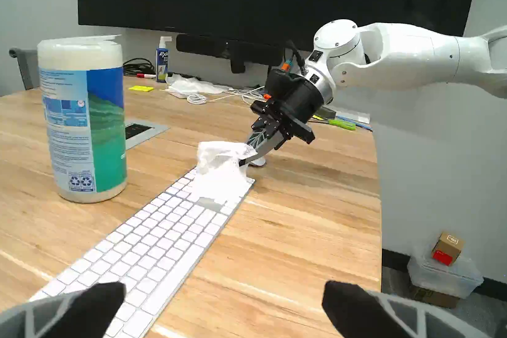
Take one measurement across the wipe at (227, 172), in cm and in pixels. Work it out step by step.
Physical size ≈ 8.8 cm
Endpoints: (196, 165), (246, 176)
Apparent size = sqrt((246 - 196)^2 + (176 - 165)^2) = 51 px
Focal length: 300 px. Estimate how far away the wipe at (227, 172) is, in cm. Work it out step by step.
Depth = focal length * physical size / apparent size = 300 * 8.8 / 51 = 51.8 cm
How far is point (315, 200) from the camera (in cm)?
51.3
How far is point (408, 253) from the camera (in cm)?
148.9
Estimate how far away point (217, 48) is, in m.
1.219
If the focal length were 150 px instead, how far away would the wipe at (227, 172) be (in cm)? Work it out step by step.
Depth = focal length * physical size / apparent size = 150 * 8.8 / 51 = 25.9 cm
